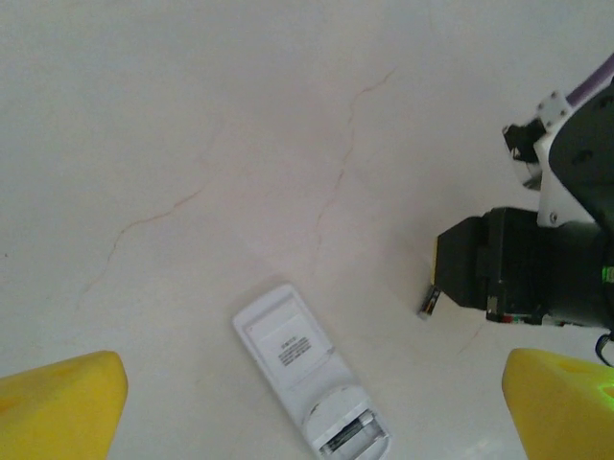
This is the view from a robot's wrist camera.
direct distance the spot at 231,33–the spot at 435,437 (mm) = 396
the spot at 189,154 → the spot at 180,49 length (mm) = 108
greater camera distance (the spot at 180,49, the spot at 435,437) = spot at 180,49
depth to the spot at 231,33 (mm) = 359
depth of the spot at 80,414 (mm) = 78
